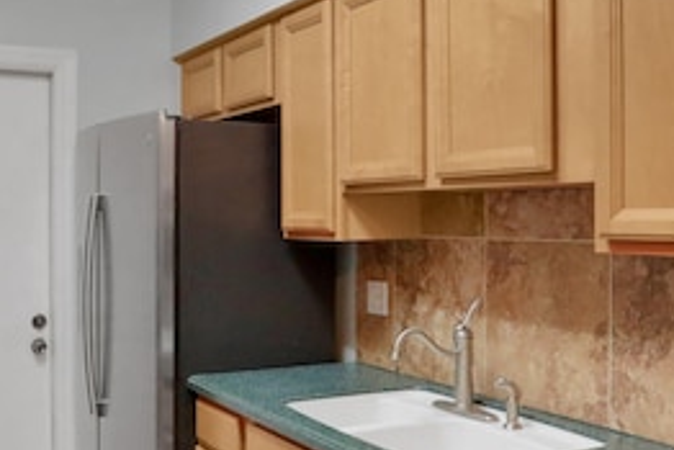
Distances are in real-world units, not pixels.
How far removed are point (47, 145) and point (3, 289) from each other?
59 cm

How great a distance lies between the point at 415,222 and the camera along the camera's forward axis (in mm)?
2772

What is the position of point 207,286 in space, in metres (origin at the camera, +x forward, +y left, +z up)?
(2.90, 0.41, -0.19)

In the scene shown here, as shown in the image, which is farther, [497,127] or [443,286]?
[443,286]

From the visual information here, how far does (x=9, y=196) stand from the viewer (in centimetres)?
360

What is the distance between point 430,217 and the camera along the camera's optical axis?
2.76 meters

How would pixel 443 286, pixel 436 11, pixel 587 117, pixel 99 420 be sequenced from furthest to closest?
1. pixel 99 420
2. pixel 443 286
3. pixel 436 11
4. pixel 587 117

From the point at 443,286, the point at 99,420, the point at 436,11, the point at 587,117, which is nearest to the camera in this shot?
the point at 587,117

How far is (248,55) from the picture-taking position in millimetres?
3188

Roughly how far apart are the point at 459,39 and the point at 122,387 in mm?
1703

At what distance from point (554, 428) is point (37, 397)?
224cm

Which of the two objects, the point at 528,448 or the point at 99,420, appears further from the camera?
the point at 99,420

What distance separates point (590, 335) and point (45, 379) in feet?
7.58

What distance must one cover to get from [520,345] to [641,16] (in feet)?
3.30

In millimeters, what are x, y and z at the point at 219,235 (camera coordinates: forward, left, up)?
(2920, 370, -31)

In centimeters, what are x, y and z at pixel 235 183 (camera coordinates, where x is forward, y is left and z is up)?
(295, 33, 13)

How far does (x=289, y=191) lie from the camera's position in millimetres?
2907

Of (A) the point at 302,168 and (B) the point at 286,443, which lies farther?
(A) the point at 302,168

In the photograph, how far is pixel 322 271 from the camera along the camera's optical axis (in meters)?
3.12

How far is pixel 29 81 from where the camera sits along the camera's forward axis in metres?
3.63

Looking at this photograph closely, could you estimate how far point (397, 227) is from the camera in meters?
2.74

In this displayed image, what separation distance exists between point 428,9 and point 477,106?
316 millimetres

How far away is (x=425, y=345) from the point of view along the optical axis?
9.30 feet
